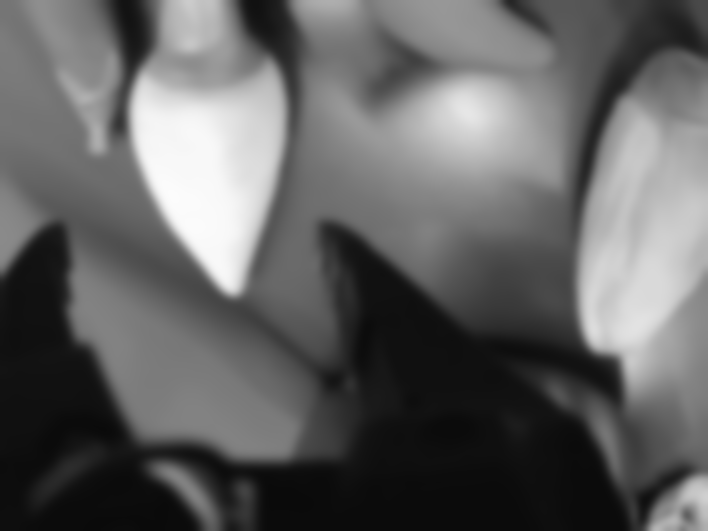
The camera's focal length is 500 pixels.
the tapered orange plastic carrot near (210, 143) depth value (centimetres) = 14.0
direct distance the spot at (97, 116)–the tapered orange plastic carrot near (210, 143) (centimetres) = 6.7
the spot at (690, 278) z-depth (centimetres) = 12.9
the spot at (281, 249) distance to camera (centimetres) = 21.9
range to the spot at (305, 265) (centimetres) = 22.1
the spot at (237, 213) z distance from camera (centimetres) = 17.0
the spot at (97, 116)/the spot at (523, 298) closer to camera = spot at (97, 116)
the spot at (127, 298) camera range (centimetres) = 26.6
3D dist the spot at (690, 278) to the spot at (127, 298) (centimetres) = 27.8
